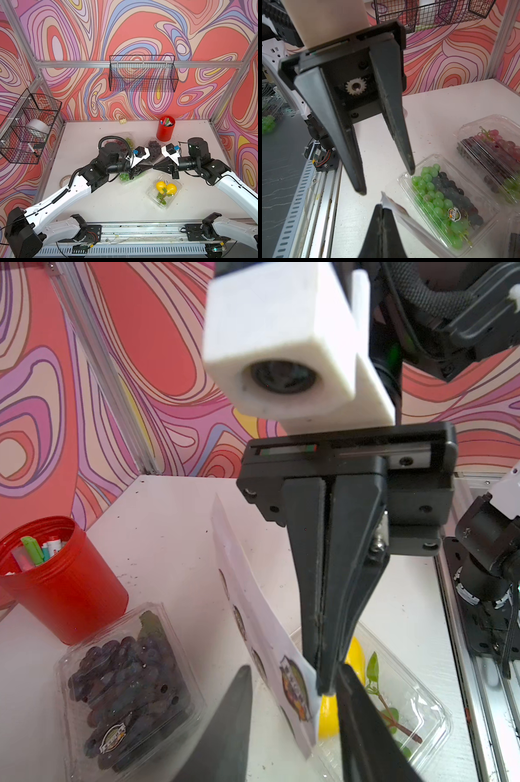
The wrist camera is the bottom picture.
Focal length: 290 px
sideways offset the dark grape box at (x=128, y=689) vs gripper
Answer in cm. 18.5 left
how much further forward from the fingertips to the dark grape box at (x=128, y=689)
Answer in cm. 14.5
